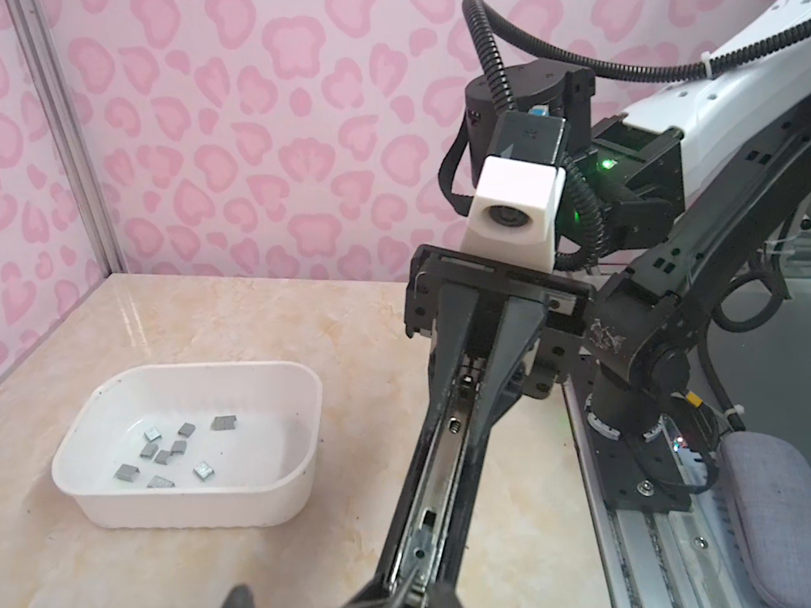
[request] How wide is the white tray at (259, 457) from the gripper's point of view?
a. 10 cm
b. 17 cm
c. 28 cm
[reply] b
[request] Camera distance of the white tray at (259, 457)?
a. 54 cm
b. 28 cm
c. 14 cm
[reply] a
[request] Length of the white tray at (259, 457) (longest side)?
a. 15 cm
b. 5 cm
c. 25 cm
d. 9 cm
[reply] c
